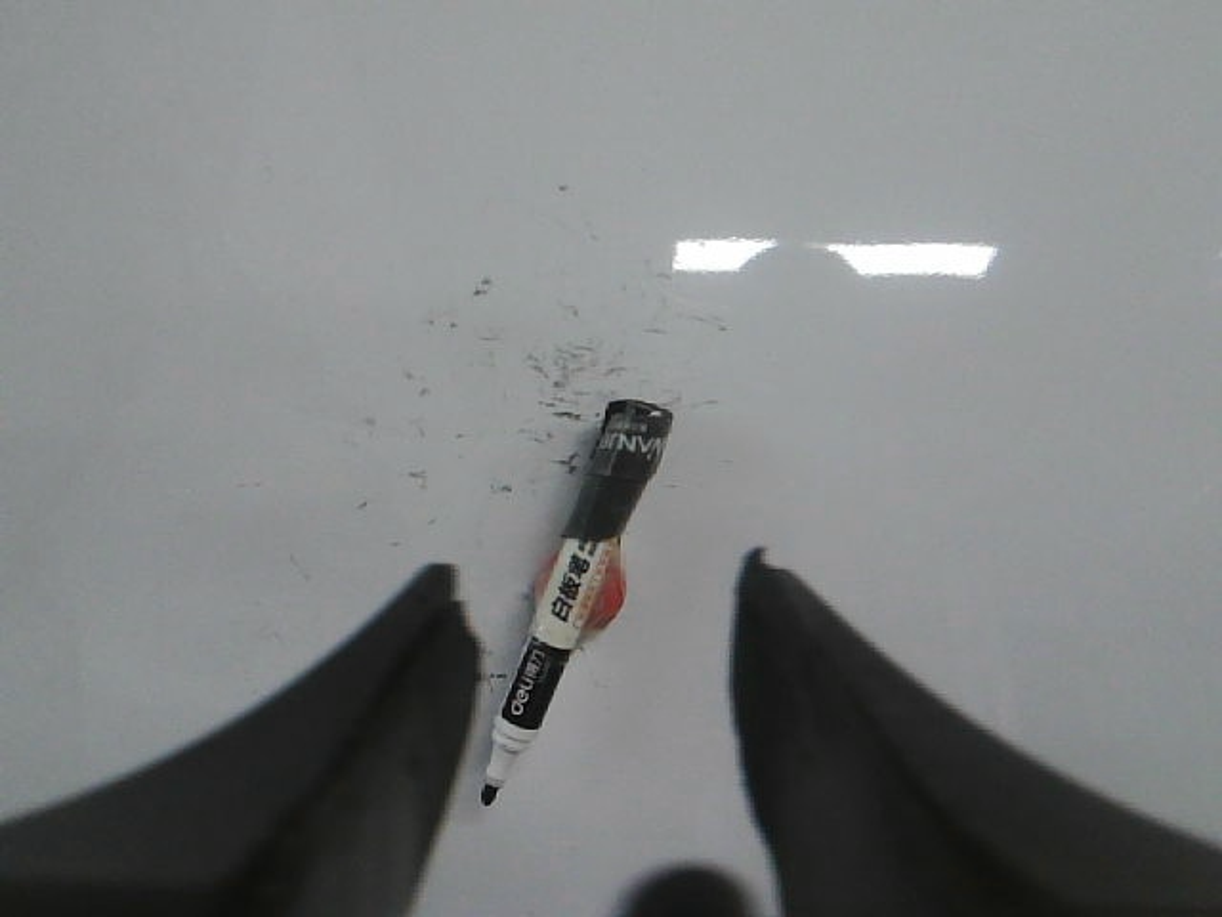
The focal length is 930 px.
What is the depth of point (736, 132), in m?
0.300
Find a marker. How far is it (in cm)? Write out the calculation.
Pixel: (625, 457)
Opposite edges: (538, 593), (590, 612)
Apparent span = √((590 − 538)² + (612 − 593)²) = 55 px
Actual span ≈ 1.8 cm
Distance from the camera = focal length × actual span ÷ apparent span = 930 × 1.8 ÷ 55 = 30.4 cm
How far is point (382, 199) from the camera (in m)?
0.304
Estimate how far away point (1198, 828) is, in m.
0.331
